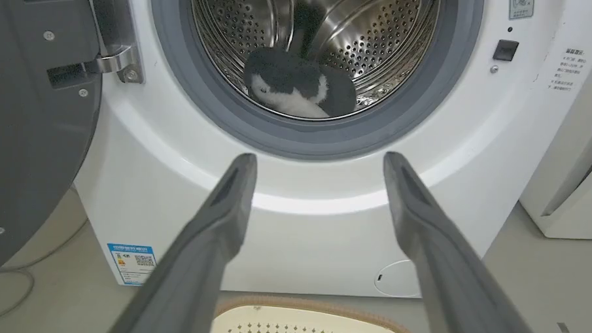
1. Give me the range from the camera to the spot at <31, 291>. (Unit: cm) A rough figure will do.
The spot at <31, 291> has a depth from the camera of 61cm.
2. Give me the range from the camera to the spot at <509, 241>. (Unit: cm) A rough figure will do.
The spot at <509, 241> has a depth from the camera of 75cm.
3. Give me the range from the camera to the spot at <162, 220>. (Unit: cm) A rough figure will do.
The spot at <162, 220> has a depth from the camera of 48cm.
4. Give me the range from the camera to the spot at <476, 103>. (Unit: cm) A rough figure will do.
The spot at <476, 103> has a depth from the camera of 36cm.
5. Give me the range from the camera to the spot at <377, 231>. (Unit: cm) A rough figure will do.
The spot at <377, 231> has a depth from the camera of 48cm.
